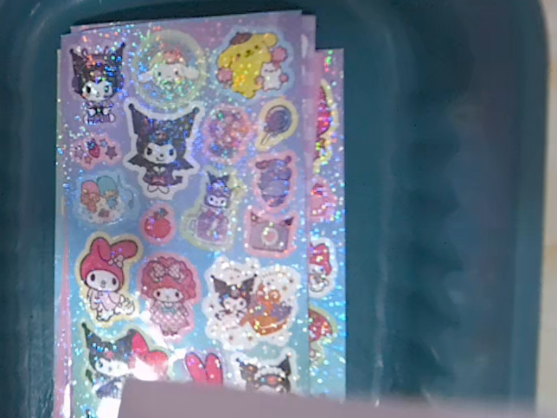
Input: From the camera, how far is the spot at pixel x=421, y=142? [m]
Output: Looks like 0.214 m.
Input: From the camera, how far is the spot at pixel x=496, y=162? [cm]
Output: Somewhere near 18.0 cm.
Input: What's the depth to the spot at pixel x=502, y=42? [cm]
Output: The spot at pixel x=502, y=42 sits about 17.0 cm away.
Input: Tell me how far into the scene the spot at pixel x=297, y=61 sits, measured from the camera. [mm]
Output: About 214 mm.
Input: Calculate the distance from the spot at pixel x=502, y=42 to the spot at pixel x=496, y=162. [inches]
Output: It's about 1.1 in.
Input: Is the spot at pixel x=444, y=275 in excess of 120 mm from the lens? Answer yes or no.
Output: yes
